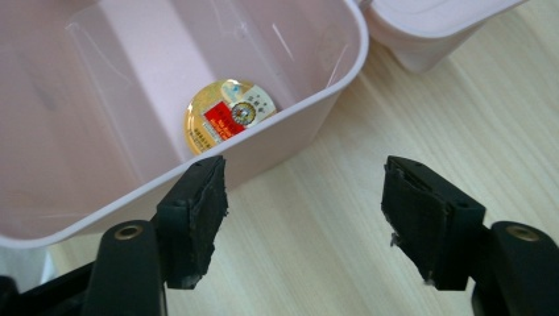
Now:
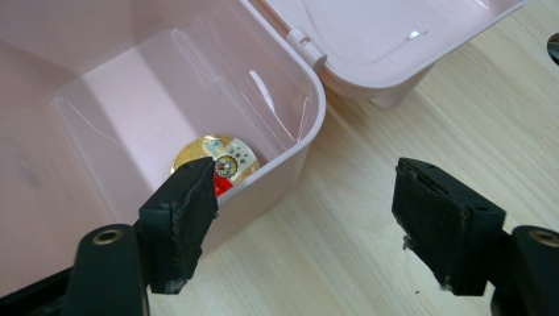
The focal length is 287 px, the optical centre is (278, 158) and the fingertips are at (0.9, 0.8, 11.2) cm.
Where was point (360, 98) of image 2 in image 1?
[399, 49]
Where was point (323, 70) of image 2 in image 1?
[368, 12]
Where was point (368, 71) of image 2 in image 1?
[415, 20]
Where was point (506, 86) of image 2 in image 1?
[548, 64]
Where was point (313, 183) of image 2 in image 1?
[328, 142]
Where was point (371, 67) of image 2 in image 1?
[418, 17]
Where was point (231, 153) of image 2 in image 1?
[250, 100]
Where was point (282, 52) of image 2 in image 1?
out of view
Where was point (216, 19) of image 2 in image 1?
out of view
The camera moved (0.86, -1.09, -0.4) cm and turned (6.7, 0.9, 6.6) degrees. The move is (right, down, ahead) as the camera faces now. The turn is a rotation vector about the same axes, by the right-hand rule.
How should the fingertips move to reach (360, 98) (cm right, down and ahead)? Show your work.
Same point in image 1: (399, 49)
Lens distortion: small
With the camera's turn undone = (399, 49) rotated by (-6.7, -0.9, -6.6) degrees = (378, 74)
Shift in y = 74 - 98 = -24 px
Pixels from centre = 74 - 158 = -84 px
Depth = (focal length * move down - pixels from centre * move ahead) / shift = (287 * (-1.09) - (-84) * (-0.4)) / (-24) = (-312.83 - 33.6) / (-24) = -346.43 / (-24) = 14.4 cm
Right of the camera = (x - centre x) * depth / focal length = (360 - 278) * 14.4 / 287 = 4.1 cm
Down from the camera = (y - centre y) * depth / focal length = (98 - 158) * 14.4 / 287 = -3.0 cm
From the fingertips = (right, down, depth) - fingertips = (4.1, -3.0, 14.4) - (0.9, 0.8, 11.2) = (3.2, -3.8, 3.2) cm
Would closing now pinch that exact spot? no
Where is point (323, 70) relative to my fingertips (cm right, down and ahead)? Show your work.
Same point in image 1: (368, 12)
Lens distortion: small
With the camera's turn undone = (368, 12) rotated by (-6.7, -0.9, -6.6) degrees = (344, 44)
Shift in y = 44 - 70 = -26 px
Pixels from centre = 44 - 158 = -114 px
Depth = (focal length * move down - pixels from centre * move ahead) / shift = (287 * (-1.09) - (-114) * (-0.4)) / (-26) = (-312.83 - 45.6) / (-26) = -358.43 / (-26) = 13.8 cm
Right of the camera = (x - centre x) * depth / focal length = (323 - 278) * 13.8 / 287 = 2.2 cm
Down from the camera = (y - centre y) * depth / focal length = (70 - 158) * 13.8 / 287 = -4.2 cm
From the fingertips = (right, down, depth) - fingertips = (2.2, -4.2, 13.8) - (0.9, 0.8, 11.2) = (1.3, -5.0, 2.6) cm
Would closing now pinch that exact spot? no
